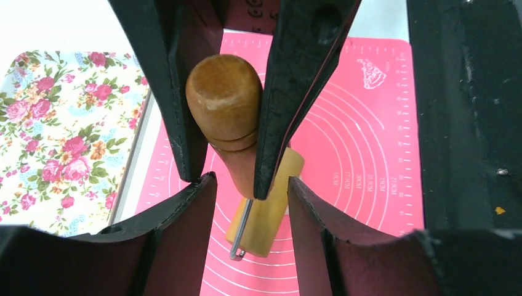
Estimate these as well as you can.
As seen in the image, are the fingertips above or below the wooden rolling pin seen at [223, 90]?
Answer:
below
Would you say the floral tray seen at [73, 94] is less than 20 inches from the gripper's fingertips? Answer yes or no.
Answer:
yes
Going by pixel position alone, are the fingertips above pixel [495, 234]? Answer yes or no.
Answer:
yes
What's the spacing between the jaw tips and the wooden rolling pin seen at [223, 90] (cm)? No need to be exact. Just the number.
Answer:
7
